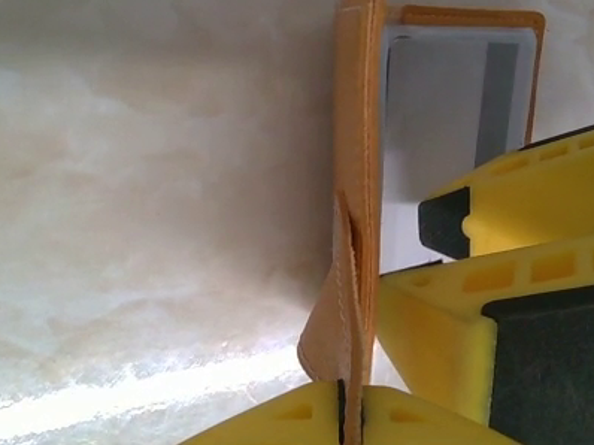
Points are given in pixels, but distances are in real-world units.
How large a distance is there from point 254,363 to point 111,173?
0.250 feet

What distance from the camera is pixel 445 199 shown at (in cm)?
16.1

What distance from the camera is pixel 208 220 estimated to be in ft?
0.579

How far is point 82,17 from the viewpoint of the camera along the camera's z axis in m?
0.150

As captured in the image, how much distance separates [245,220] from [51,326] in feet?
0.199

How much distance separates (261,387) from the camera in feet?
0.649

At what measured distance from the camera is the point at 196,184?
172mm

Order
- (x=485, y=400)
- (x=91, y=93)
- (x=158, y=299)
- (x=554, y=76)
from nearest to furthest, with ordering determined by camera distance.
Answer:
1. (x=485, y=400)
2. (x=91, y=93)
3. (x=158, y=299)
4. (x=554, y=76)

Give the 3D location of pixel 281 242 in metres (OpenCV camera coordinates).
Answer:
(-0.005, 0.006, 0.188)

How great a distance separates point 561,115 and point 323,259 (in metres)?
0.114

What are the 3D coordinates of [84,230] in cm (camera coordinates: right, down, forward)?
(-5.7, 0.2, 16.4)

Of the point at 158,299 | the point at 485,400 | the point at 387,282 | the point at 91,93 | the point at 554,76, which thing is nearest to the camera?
the point at 485,400

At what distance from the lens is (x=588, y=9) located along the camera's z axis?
215mm

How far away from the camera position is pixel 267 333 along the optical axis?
19.4cm

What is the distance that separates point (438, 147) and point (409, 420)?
0.454 ft

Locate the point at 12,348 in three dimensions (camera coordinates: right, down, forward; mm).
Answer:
(-76, 34, 164)

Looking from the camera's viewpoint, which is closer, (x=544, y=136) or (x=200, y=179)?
(x=200, y=179)

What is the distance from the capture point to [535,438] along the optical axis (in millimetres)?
96

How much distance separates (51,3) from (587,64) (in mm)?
191

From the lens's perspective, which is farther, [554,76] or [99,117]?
[554,76]

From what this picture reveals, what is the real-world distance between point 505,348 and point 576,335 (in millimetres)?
11

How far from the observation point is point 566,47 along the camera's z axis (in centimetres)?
21.5

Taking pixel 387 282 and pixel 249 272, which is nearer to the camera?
pixel 387 282
